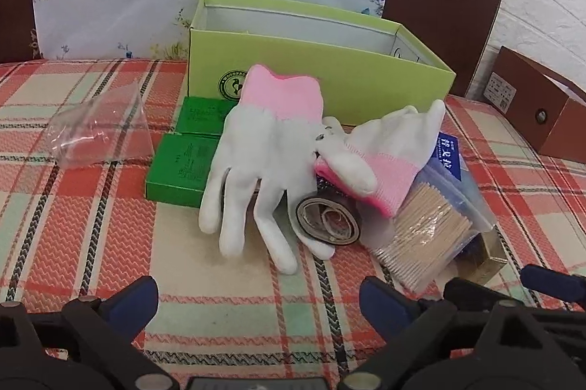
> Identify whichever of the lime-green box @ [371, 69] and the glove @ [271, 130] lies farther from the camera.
lime-green box
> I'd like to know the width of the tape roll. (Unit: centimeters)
4.3
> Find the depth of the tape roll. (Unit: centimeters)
23.4
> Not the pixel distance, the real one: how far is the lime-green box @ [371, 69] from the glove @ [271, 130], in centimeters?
14.2
